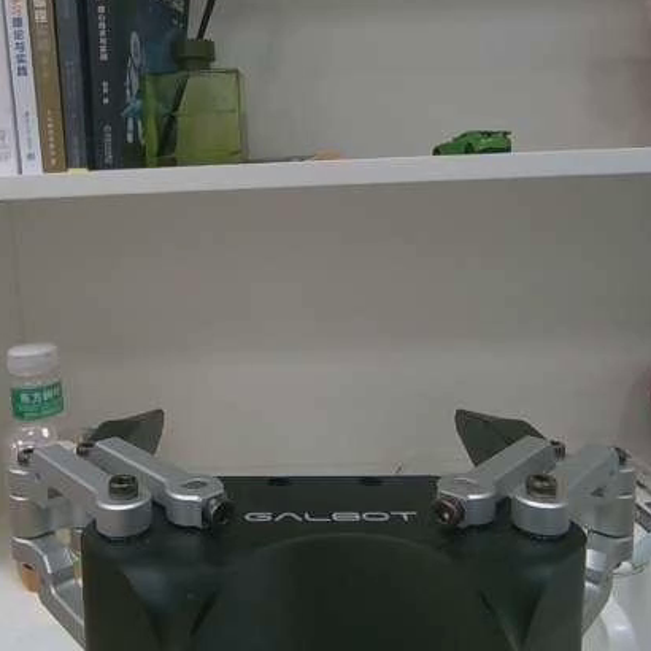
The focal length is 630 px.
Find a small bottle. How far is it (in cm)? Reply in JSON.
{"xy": [34, 365], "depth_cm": 51.2}
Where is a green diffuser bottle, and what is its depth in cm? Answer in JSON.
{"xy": [192, 111], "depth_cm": 56.8}
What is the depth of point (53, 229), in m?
0.71
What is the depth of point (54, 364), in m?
0.53
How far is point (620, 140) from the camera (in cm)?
68.0
